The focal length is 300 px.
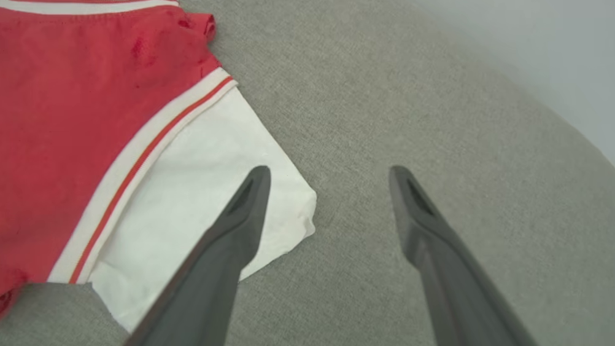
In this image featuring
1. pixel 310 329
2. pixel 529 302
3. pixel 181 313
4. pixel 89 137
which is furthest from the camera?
pixel 529 302

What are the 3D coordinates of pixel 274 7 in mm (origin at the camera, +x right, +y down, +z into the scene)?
(-29, -146, 257)

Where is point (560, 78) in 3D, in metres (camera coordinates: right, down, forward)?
(0.404, -0.151, 0.438)

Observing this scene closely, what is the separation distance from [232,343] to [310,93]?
7.25 inches

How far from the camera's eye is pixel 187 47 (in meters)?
0.206

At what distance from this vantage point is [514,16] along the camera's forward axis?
1.330 feet

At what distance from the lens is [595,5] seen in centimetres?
33.7

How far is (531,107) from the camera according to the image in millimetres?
314

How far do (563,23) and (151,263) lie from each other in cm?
55.3

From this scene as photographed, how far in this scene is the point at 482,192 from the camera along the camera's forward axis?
25.7 centimetres

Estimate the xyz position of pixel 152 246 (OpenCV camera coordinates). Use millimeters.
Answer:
(-94, 44, 189)

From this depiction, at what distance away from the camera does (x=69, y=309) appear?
0.605ft

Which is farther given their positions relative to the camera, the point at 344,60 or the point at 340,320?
the point at 344,60

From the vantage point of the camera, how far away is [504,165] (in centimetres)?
27.1

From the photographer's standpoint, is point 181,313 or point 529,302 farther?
point 529,302

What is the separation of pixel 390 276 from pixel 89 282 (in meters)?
0.195

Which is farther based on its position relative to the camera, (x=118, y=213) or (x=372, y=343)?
(x=372, y=343)

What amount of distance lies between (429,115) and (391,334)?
0.597ft

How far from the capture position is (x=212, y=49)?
0.763ft

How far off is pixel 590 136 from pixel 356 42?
1.661 ft

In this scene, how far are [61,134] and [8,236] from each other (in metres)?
0.058

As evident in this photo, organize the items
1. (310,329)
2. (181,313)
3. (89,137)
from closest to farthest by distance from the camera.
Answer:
(181,313), (89,137), (310,329)

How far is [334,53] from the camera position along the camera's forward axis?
25.7 cm
